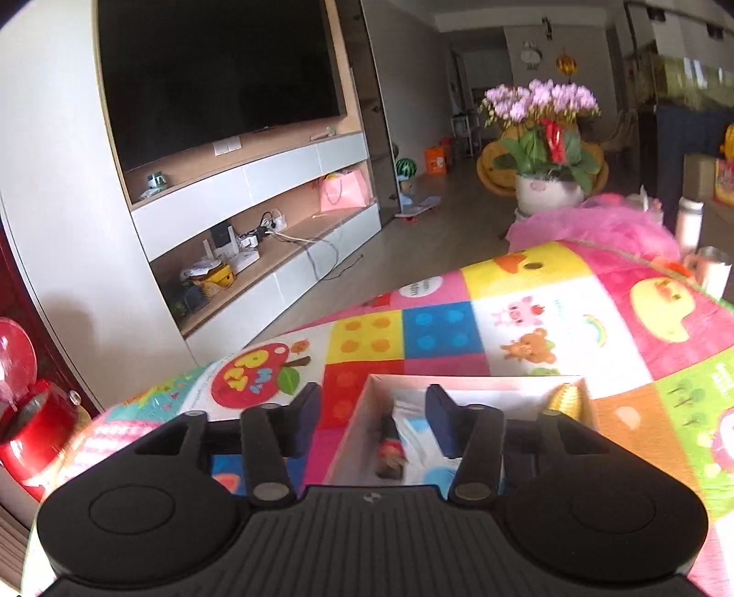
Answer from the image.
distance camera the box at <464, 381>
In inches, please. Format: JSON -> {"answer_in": 10.9}
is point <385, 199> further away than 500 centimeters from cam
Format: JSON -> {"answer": false}
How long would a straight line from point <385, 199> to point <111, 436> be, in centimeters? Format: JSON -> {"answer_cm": 244.1}
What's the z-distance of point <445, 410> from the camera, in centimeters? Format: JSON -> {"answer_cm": 10.0}
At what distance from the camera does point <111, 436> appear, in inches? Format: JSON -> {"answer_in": 14.2}
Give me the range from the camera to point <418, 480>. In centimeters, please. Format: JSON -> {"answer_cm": 20.7}
